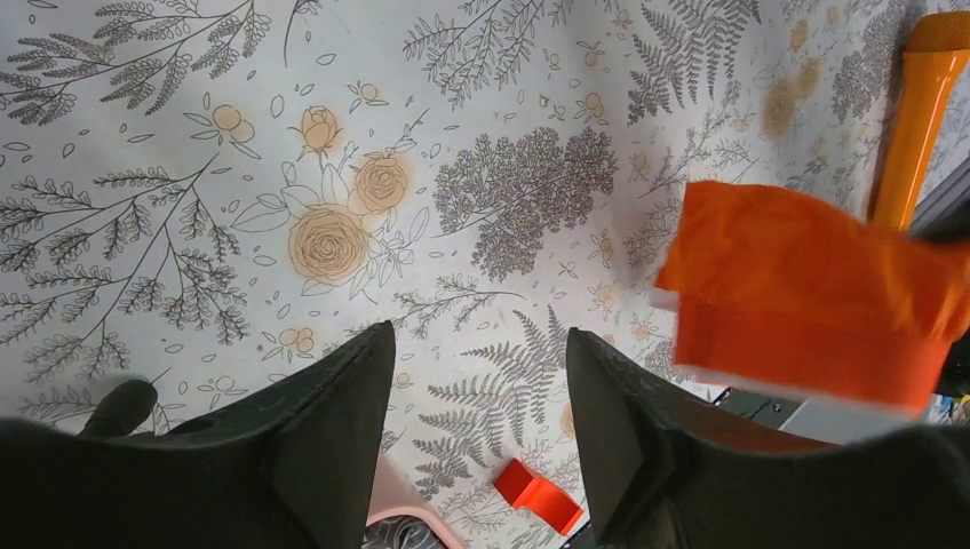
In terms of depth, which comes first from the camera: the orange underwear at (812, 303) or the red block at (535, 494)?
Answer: the orange underwear
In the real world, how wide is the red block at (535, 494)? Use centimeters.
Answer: Roughly 2.8 centimeters.
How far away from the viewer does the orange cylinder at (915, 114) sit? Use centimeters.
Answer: 46.3 centimeters or so.
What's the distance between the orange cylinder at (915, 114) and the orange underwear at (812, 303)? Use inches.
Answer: Roughly 16.6 inches.
